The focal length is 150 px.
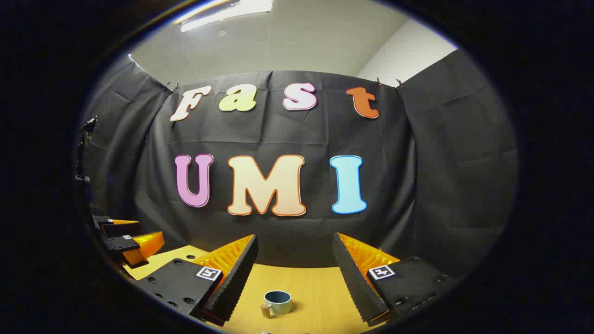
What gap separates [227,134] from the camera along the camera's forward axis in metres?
0.63

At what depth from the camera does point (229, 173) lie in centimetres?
60.3

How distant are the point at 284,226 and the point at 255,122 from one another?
549 millimetres

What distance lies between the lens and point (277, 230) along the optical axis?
0.57m

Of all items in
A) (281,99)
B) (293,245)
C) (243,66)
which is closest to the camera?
(293,245)

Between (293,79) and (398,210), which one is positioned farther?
(293,79)

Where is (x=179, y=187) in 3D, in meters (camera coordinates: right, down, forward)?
(-0.577, 0.092, 0.550)

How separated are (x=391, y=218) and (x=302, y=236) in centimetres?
43.6

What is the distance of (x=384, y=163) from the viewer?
63.4 cm

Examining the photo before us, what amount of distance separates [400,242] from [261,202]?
708mm

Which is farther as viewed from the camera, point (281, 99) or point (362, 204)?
point (281, 99)

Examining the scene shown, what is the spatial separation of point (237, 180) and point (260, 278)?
49.6 cm

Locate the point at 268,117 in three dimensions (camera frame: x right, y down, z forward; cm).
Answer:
(-14.1, -29.7, 67.6)

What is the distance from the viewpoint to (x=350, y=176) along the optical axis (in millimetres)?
612

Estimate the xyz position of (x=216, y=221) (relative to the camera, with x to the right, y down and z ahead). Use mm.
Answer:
(-370, 259, 569)

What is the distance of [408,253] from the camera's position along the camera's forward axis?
0.46 m

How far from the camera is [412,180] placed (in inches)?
24.21

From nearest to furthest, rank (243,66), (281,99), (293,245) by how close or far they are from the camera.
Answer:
(293,245), (281,99), (243,66)

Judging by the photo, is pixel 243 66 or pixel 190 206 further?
pixel 243 66

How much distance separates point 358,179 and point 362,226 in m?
0.24

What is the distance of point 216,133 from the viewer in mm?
625

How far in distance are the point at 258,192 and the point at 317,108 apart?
1.782ft

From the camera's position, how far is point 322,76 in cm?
78.0
